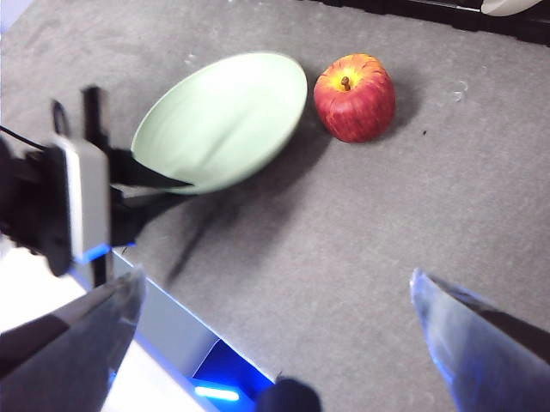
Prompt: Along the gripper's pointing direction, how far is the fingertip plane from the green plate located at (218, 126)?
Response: 0.311m.

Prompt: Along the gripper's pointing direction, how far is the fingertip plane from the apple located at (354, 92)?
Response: 0.217m.

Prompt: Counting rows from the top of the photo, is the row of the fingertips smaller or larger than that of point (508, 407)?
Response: Smaller.

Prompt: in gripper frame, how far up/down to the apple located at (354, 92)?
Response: 0.043m up.

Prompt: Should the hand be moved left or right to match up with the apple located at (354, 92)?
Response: Right.

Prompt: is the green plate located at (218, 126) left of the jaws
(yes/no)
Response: Yes.

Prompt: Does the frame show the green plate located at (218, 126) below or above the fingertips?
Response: Above.

